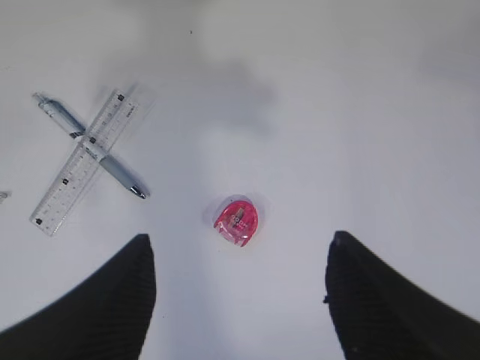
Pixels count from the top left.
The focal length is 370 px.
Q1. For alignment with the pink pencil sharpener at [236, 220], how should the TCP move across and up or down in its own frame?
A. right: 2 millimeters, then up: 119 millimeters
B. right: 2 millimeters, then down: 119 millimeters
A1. B. right: 2 millimeters, then down: 119 millimeters

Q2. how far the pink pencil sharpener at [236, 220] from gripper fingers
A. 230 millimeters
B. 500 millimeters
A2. A. 230 millimeters

